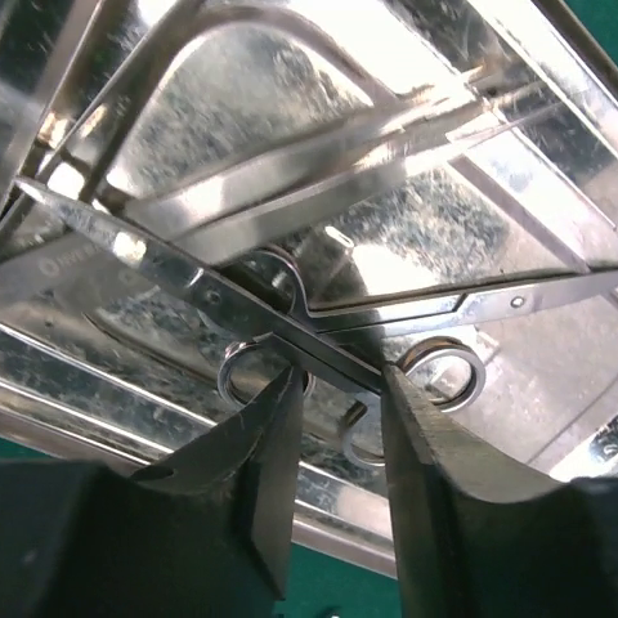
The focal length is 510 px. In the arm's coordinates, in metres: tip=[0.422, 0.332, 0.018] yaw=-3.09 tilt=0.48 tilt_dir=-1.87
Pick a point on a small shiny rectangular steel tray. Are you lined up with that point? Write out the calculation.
Small shiny rectangular steel tray: pixel (604, 385)
Spot straight below the gripper: (339, 377)
Offset right in the image ≈ 0.096 m
Offset up in the image ≈ -0.018 m
Image right, in the arm's axes = (cos(yaw), sin(yaw)) = (cos(-3.09), sin(-3.09)) = (-0.999, -0.052)
Image up, in the arm's axes = (-sin(yaw), cos(yaw)) = (0.052, -0.999)
Move = offset right × image right + offset up × image up = 0.096 × (-0.999, -0.052) + (-0.018) × (0.052, -0.999) = (-0.097, 0.013) m
Goal = tip + move = (0.422, 0.332) + (-0.097, 0.013) = (0.325, 0.345) m
Length of the move = √((-0.097)² + 0.013²) = 0.098 m
Lined up (within 0.02 m)? 0.098 ≥ 0.02, so no
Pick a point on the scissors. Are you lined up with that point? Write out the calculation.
Scissors: pixel (303, 335)
Spot straight below the gripper: (339, 377)
Offset right in the image ≈ -0.010 m
Offset up in the image ≈ 0.017 m
Image right, in the arm's axes = (cos(yaw), sin(yaw)) = (cos(-3.09), sin(-3.09)) = (-0.999, -0.052)
Image up, in the arm's axes = (-sin(yaw), cos(yaw)) = (0.052, -0.999)
Move = offset right × image right + offset up × image up = -0.010 × (-0.999, -0.052) + 0.017 × (0.052, -0.999) = (0.011, -0.016) m
Goal = tip + move = (0.422, 0.332) + (0.011, -0.016) = (0.433, 0.316) m
Length of the move = √(0.011² + (-0.016)²) = 0.019 m
Lined up (within 0.02 m)? 0.019 < 0.02, so yes
